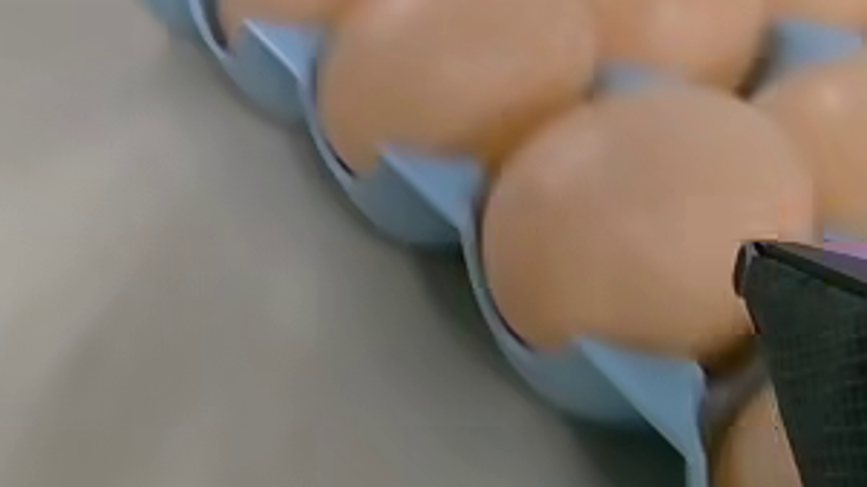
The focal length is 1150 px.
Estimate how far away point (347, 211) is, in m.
0.23
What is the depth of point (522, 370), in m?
0.18
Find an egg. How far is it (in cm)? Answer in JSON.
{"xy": [620, 217], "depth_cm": 16.4}
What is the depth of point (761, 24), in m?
0.23
